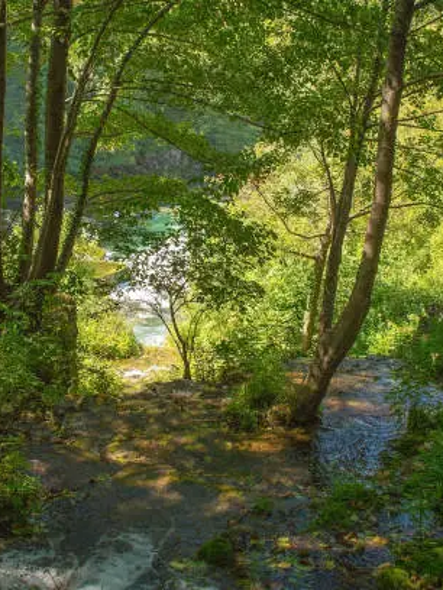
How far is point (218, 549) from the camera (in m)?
4.781
